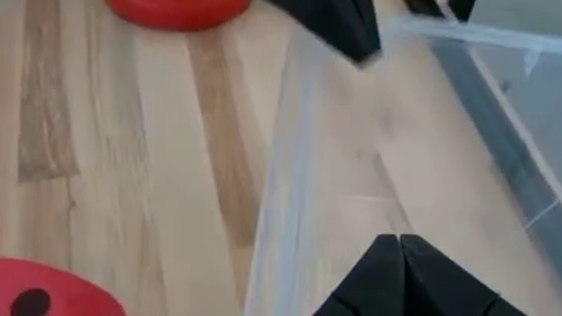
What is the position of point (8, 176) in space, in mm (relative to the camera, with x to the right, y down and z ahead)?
(-189, 13, 382)

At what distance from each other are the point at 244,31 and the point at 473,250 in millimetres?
284

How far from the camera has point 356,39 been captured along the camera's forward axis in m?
0.22

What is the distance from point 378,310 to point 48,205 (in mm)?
346

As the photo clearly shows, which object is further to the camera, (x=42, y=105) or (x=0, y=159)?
(x=42, y=105)

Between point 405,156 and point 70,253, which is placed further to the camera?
point 405,156

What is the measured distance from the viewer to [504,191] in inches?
15.11

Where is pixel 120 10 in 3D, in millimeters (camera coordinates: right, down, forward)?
(-141, -132, 477)

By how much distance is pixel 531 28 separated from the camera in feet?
6.01

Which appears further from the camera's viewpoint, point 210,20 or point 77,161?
point 210,20

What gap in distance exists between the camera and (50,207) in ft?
1.21

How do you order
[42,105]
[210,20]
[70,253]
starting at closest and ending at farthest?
[70,253] < [42,105] < [210,20]

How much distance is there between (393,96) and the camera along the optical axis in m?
0.44

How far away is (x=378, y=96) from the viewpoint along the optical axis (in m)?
0.44

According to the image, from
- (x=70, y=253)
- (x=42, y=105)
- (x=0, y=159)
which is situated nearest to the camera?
(x=70, y=253)

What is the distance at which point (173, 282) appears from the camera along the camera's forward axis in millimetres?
338

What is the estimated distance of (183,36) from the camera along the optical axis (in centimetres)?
47.3

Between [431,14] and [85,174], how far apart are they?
0.34m

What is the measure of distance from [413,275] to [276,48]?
1.327ft

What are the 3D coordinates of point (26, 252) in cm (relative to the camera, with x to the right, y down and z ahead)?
(-16.2, 6.1, 34.9)

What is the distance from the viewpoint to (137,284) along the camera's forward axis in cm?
33.7

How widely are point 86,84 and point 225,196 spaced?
157mm

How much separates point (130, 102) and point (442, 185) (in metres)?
0.26
